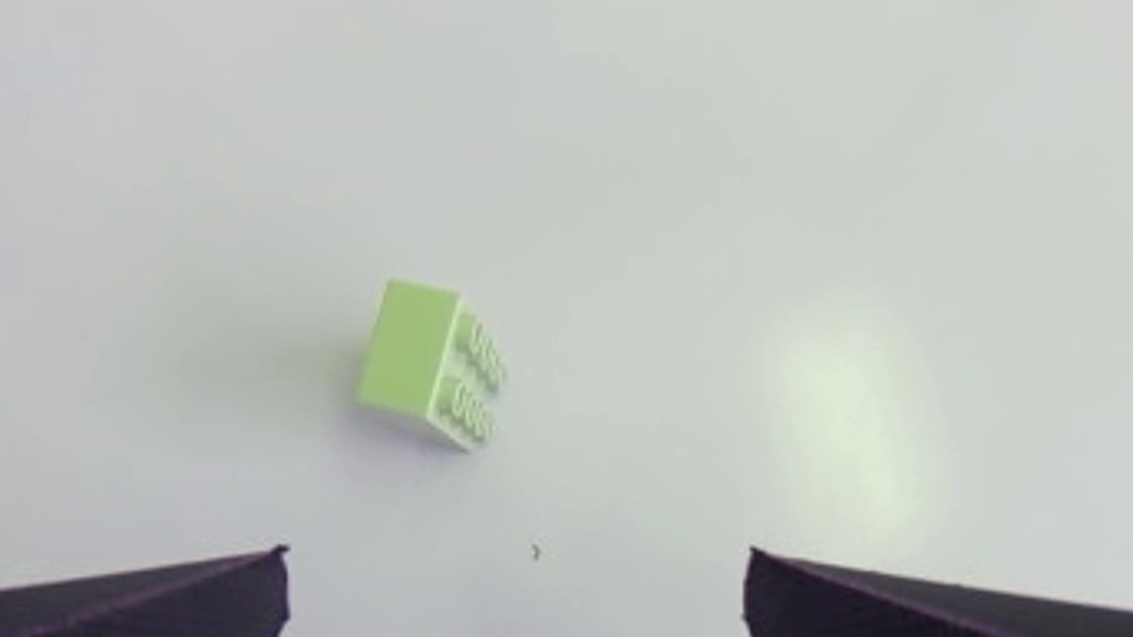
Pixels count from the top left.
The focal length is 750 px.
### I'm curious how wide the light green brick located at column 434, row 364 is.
The real-world width of the light green brick located at column 434, row 364 is close to 3.2 cm.

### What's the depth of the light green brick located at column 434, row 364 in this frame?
From the look of it, the light green brick located at column 434, row 364 is 17.2 cm from the camera.

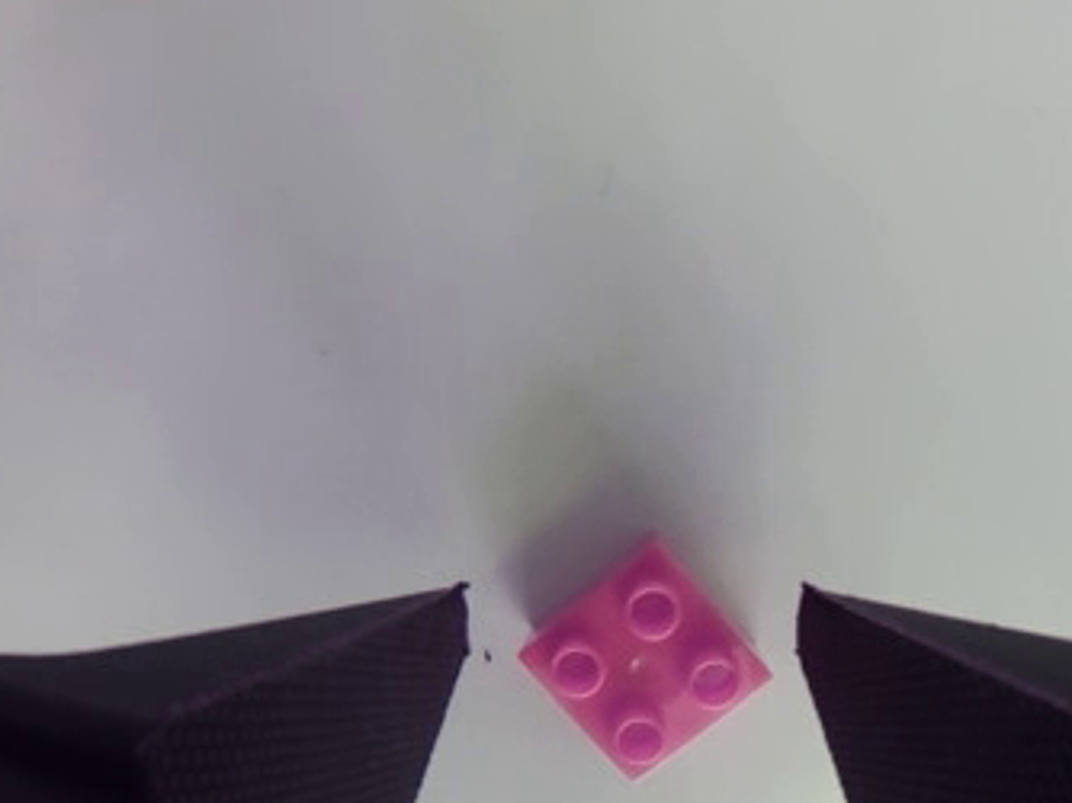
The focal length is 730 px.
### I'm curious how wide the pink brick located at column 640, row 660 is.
The real-world width of the pink brick located at column 640, row 660 is close to 3.1 cm.

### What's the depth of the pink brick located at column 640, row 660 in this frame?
From the look of it, the pink brick located at column 640, row 660 is 12.2 cm from the camera.

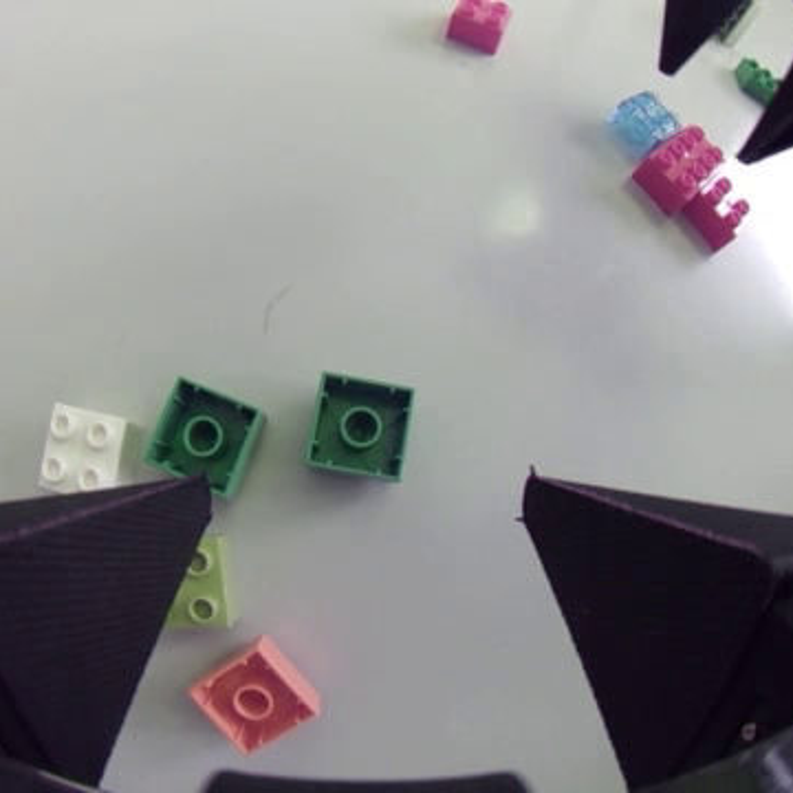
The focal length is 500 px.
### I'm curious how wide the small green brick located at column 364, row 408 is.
The real-world width of the small green brick located at column 364, row 408 is close to 3.2 cm.

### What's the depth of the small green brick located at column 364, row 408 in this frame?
From the look of it, the small green brick located at column 364, row 408 is 16.2 cm from the camera.

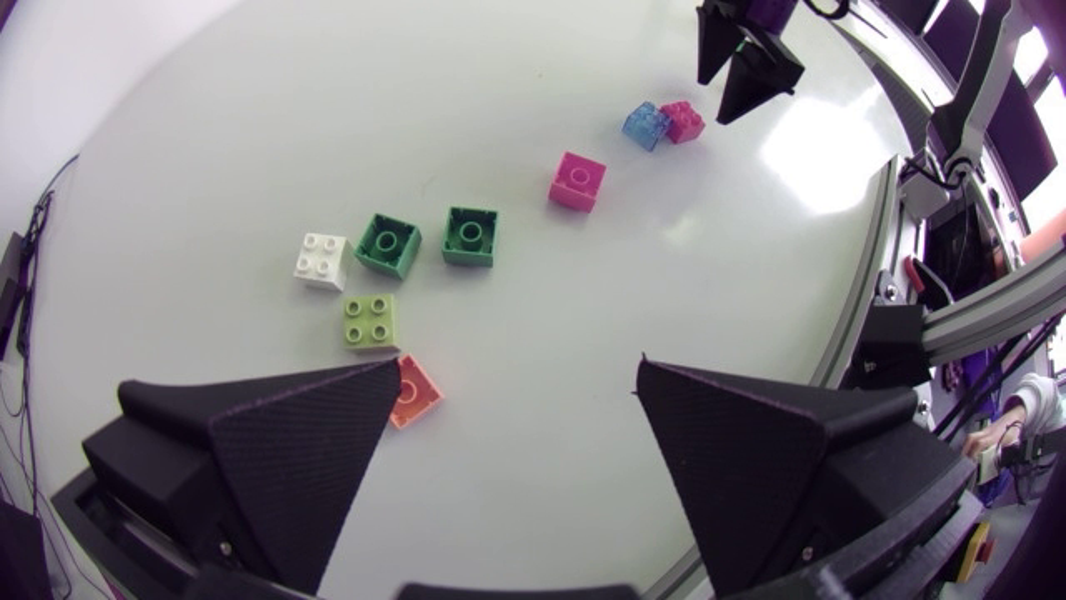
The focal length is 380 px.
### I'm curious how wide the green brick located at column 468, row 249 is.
The real-world width of the green brick located at column 468, row 249 is close to 3.2 cm.

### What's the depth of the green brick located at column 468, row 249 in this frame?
From the look of it, the green brick located at column 468, row 249 is 23.4 cm from the camera.

